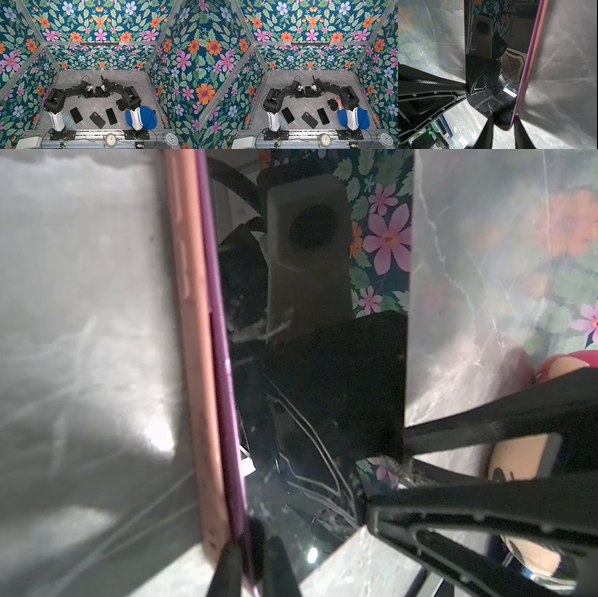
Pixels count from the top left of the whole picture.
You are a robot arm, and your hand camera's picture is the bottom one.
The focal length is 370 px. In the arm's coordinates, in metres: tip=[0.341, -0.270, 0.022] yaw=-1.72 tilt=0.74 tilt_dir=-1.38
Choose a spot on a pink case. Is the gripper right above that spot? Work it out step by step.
Pink case: at (188, 257)
Where the gripper would land: (228, 540)
Offset right in the image ≈ -0.010 m
Offset up in the image ≈ 0.071 m
Image right, in the arm's axes = (cos(yaw), sin(yaw)) = (cos(-1.72), sin(-1.72)) = (-0.149, -0.989)
Image up, in the arm's axes = (-sin(yaw), cos(yaw)) = (0.989, -0.149)
Move = offset right × image right + offset up × image up = -0.010 × (-0.149, -0.989) + 0.071 × (0.989, -0.149) = (0.072, -0.001) m
Goal = tip + move = (0.341, -0.270) + (0.072, -0.001) = (0.413, -0.271) m
Distance to move = √(0.072² + (-0.001)²) = 0.072 m
Lined up (within 0.02 m)? 0.072 ≥ 0.02, so no
